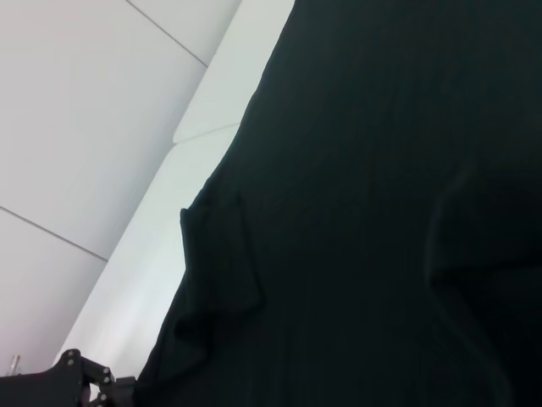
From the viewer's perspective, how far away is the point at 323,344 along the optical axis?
0.363 m

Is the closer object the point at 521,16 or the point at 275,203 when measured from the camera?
the point at 521,16

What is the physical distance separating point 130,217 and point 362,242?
1.913ft

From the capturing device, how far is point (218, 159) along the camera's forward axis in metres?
0.675

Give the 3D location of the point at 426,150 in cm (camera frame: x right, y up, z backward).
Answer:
(11.2, 4.1, -38.4)

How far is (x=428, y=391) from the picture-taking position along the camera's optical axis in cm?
28.9

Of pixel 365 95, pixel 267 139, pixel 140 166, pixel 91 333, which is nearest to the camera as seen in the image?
pixel 365 95

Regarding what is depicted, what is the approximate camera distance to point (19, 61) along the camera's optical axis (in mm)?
765

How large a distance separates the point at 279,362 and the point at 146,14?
2.279 ft

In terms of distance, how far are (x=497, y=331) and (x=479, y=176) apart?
10.5 cm

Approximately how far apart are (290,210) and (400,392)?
0.212 m

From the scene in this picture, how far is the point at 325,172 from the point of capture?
0.466 m

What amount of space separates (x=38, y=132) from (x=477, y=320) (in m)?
0.711

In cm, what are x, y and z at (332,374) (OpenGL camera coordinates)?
(3.7, -11.3, -34.4)

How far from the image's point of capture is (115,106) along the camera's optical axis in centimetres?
85.3

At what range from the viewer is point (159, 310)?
577 millimetres

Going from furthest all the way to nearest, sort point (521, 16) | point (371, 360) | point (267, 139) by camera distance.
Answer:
point (267, 139)
point (521, 16)
point (371, 360)

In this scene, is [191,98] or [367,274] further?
[191,98]

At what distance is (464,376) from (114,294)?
21.02 inches

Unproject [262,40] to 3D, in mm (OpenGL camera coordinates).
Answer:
(-21, 250, -781)

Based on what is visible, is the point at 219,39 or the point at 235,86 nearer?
the point at 235,86

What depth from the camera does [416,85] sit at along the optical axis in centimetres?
43.4

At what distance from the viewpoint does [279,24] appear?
2.499 ft
